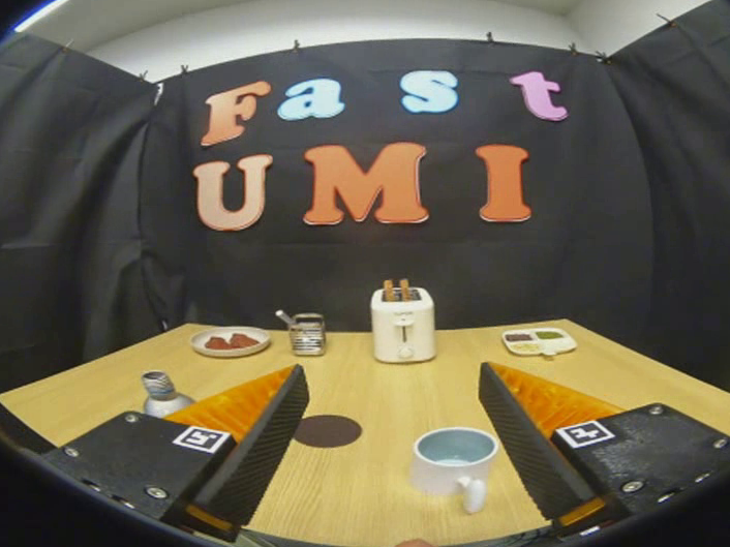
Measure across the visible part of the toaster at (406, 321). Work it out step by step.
Actual span ≈ 12.0 cm
Edge pixels: (371, 321), (433, 321)
Span in pixels = 433 - 371 = 62 px
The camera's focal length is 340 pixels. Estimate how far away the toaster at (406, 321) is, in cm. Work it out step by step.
Distance = focal length · actual span / span in pixels = 340 · 12.0 / 62 = 65.8 cm
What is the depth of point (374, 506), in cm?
23.4
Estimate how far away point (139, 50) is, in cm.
100.2
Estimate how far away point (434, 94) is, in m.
0.88
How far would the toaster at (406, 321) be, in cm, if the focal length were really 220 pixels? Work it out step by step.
Distance = focal length · actual span / span in pixels = 220 · 12.0 / 62 = 42.6 cm
